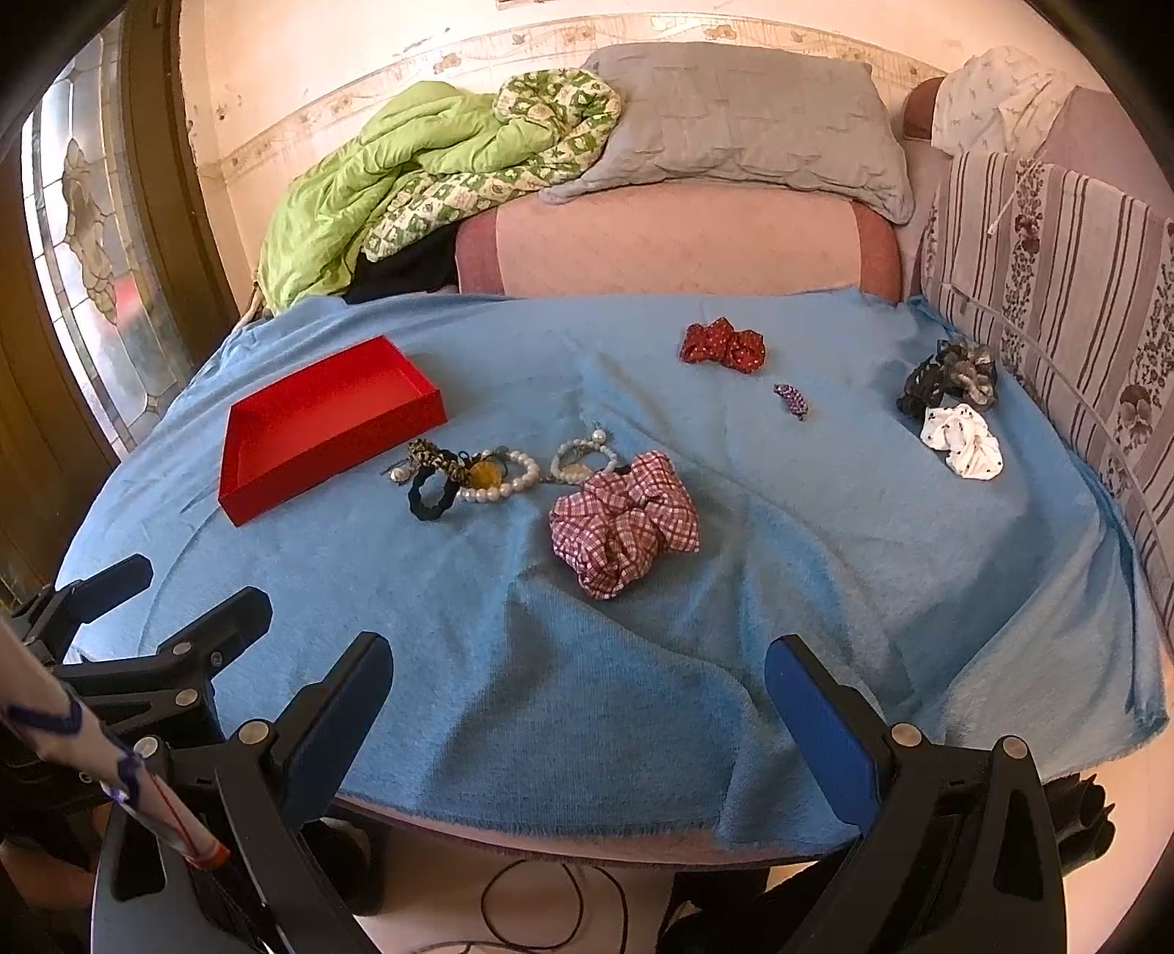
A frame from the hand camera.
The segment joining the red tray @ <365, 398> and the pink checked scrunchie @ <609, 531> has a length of 0.374m.
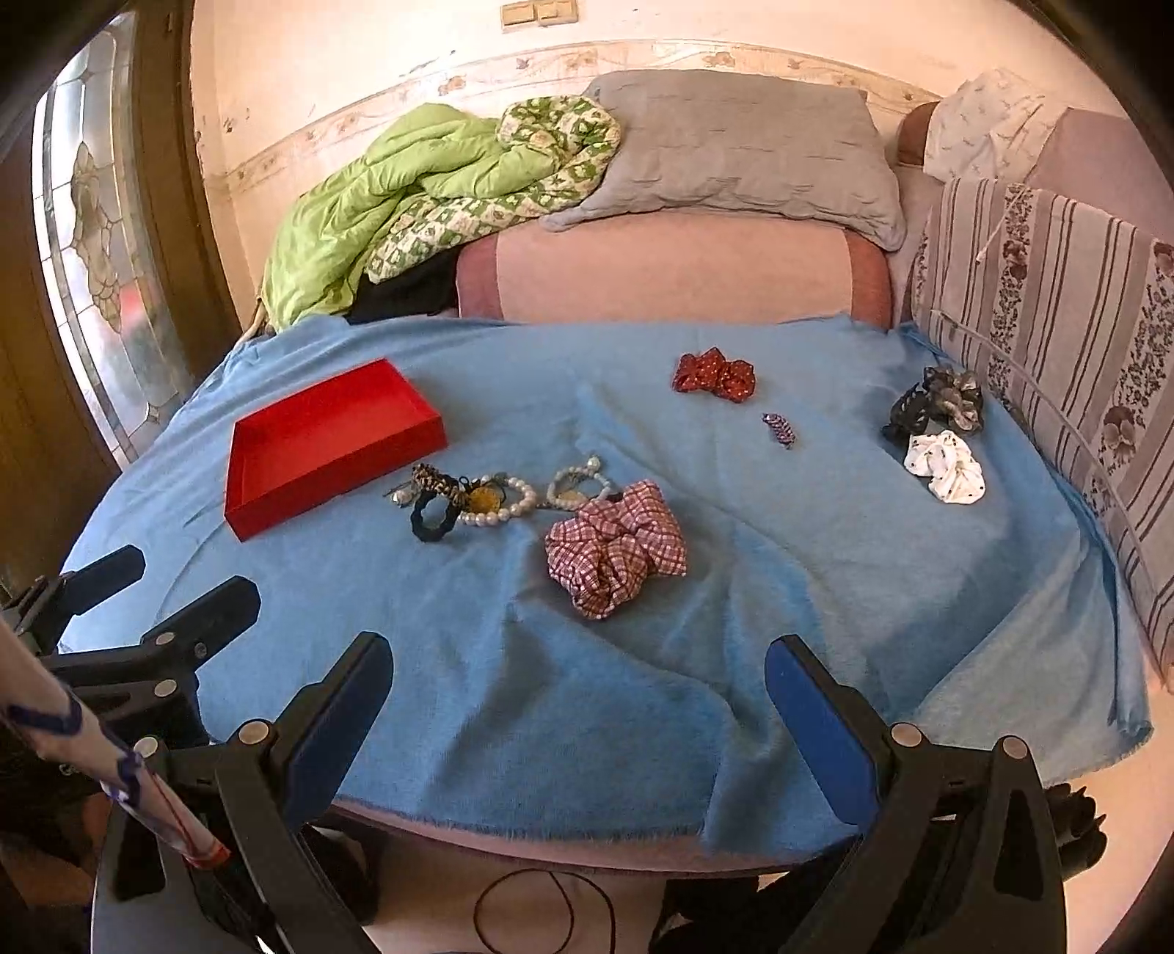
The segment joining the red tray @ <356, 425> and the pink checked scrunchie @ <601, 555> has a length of 0.374m.
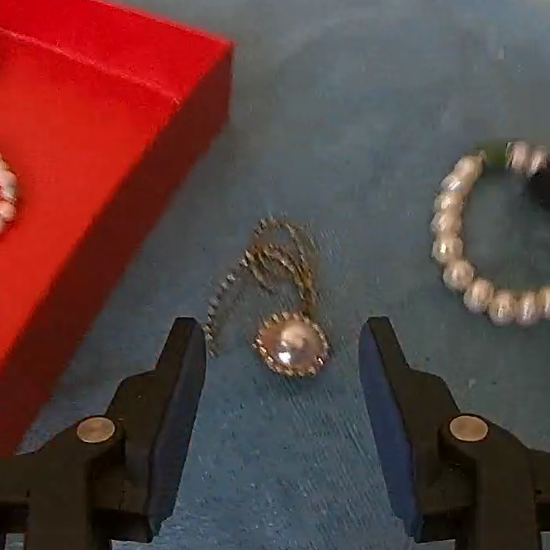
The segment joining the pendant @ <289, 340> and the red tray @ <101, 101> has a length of 0.110m.
